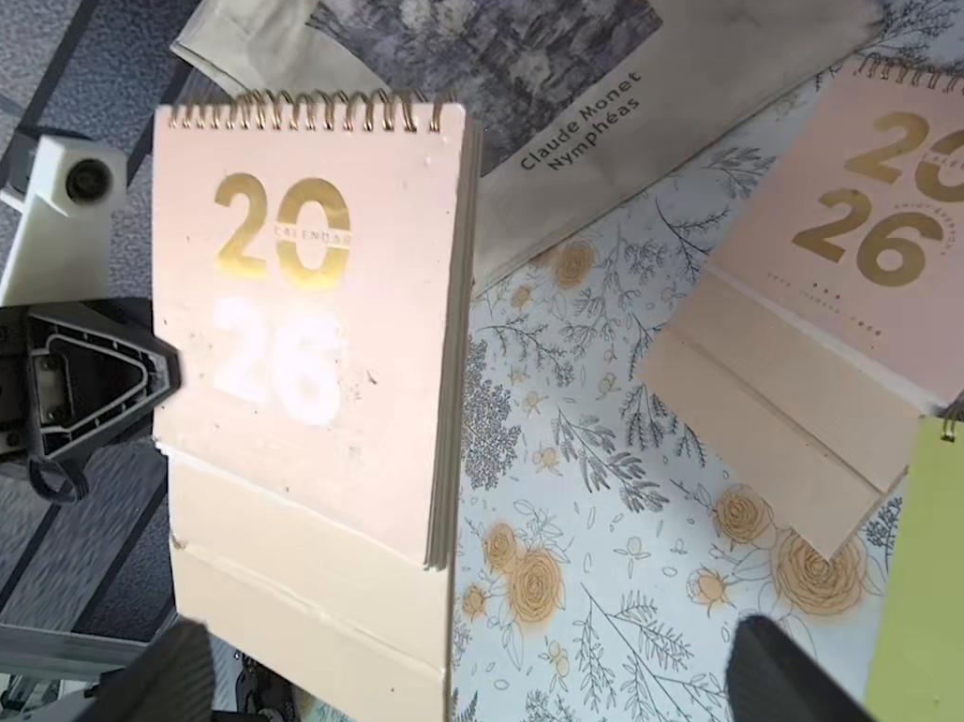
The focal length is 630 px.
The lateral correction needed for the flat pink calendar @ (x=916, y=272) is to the right.
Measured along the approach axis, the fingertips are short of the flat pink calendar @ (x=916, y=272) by 20.7 cm.
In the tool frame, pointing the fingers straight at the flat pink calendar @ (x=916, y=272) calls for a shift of 21.1 cm right and 3.5 cm down.
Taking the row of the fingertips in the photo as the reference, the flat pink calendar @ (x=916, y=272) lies above it.
